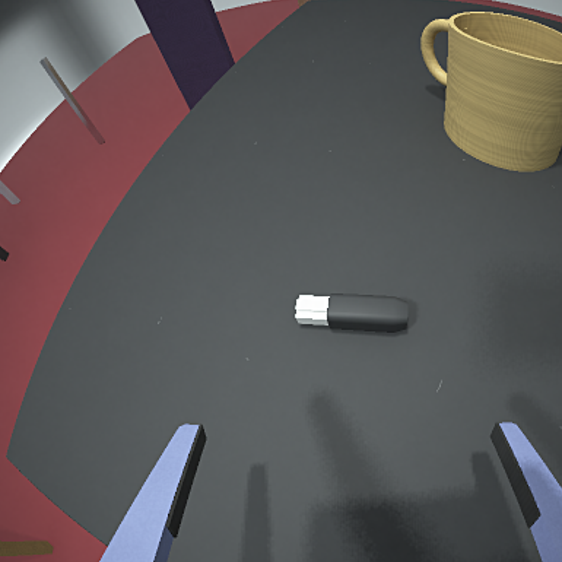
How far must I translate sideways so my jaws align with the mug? 9.1cm to the right, approximately.
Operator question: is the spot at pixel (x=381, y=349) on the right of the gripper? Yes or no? yes
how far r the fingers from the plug Roughly 6.8cm.
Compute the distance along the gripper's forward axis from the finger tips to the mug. The mug is 12.0cm ahead.
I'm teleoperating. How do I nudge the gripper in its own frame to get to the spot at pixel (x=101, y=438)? Go 13.1cm to the left, 6.2cm down and 4.3cm forward.
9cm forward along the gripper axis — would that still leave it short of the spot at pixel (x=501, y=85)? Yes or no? yes
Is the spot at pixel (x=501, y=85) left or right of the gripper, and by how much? 8.8cm to the right, more or less.
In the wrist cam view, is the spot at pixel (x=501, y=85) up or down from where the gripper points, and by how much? 11.8cm up in the wrist view.
